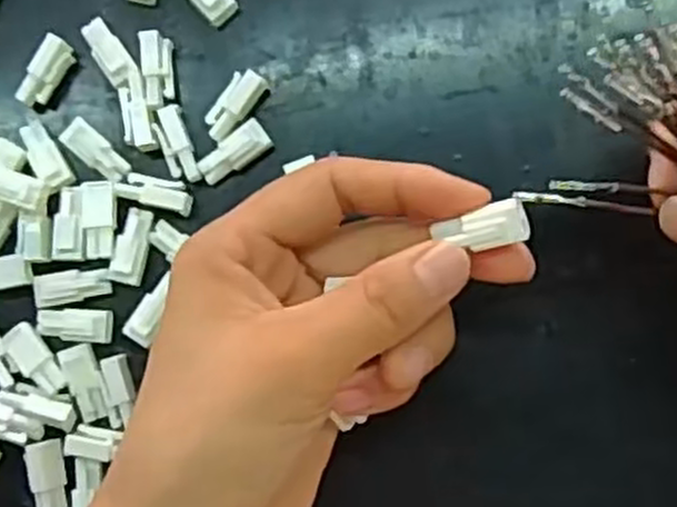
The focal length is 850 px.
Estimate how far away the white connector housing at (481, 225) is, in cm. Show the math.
Edge pixels: (432, 237), (527, 215)
True size ≈ 2.6 cm
Size in pixels = √((527 - 432)² + (237 - 215)²) = 98 px
Depth = focal length × true size / size in pixels = 850 × 2.6 / 98 = 22.6 cm
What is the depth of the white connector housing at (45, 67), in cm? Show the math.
Edge pixels: (66, 41), (24, 105)
True size ≈ 2.6 cm
Size in pixels = √((66 - 24)² + (105 - 41)²) = 77 px
Depth = focal length × true size / size in pixels = 850 × 2.6 / 77 = 28.7 cm
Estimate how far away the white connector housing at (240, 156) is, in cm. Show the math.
Edge pixels: (200, 177), (266, 131)
True size ≈ 2.6 cm
Size in pixels = √((266 - 200)² + (177 - 131)²) = 80 px
Depth = focal length × true size / size in pixels = 850 × 2.6 / 80 = 27.6 cm
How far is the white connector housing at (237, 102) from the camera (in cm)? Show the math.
Edge pixels: (261, 74), (209, 136)
True size ≈ 2.7 cm
Size in pixels = √((261 - 209)² + (136 - 74)²) = 81 px
Depth = focal length × true size / size in pixels = 850 × 2.7 / 81 = 28.3 cm
